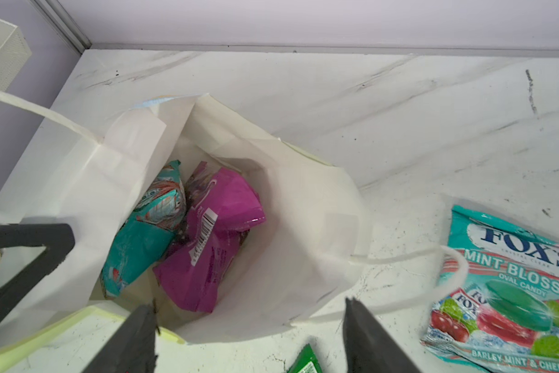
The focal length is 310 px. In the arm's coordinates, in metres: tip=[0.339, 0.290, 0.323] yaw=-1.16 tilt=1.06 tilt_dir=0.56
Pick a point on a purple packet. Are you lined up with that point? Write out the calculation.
Purple packet: at (215, 242)
Going straight down, the gripper lands at: (316, 348)
Error right in the image ~ -0.083 m
Error up in the image ~ 0.083 m
Image right, in the arm's axes = (cos(yaw), sin(yaw)) = (cos(-1.16), sin(-1.16)) = (0.399, -0.917)
Image up, in the arm's axes = (-sin(yaw), cos(yaw)) = (0.917, 0.399)
Move = error right * image right + error up * image up = -0.083 * (0.399, -0.917) + 0.083 * (0.917, 0.399) = (0.043, 0.109) m
New position = tip + move = (0.339, 0.290) + (0.043, 0.109) = (0.382, 0.399) m
Length of the move = sqrt(0.043**2 + 0.109**2) = 0.117 m
Lined up (within 0.02 m)? 0.117 >= 0.02, so no
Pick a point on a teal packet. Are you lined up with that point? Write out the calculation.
Teal packet: at (144, 232)
Going straight down, the gripper lands at: (316, 348)
Error right in the image ~ -0.154 m
Error up in the image ~ 0.091 m
Image right, in the arm's axes = (cos(yaw), sin(yaw)) = (cos(-1.16), sin(-1.16)) = (0.399, -0.917)
Image up, in the arm's axes = (-sin(yaw), cos(yaw)) = (0.917, 0.399)
Move = error right * image right + error up * image up = -0.154 * (0.399, -0.917) + 0.091 * (0.917, 0.399) = (0.022, 0.178) m
New position = tip + move = (0.339, 0.290) + (0.022, 0.178) = (0.361, 0.468) m
Length of the move = sqrt(0.022**2 + 0.178**2) = 0.179 m
Lined up (within 0.02 m)? 0.179 >= 0.02, so no
